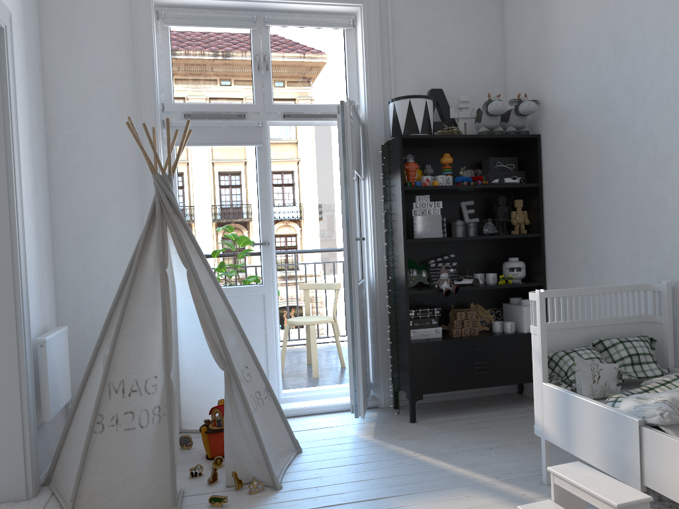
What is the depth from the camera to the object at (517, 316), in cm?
373.9
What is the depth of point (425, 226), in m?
3.486
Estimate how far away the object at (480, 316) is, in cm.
374.9
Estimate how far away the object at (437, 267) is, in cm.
374.2
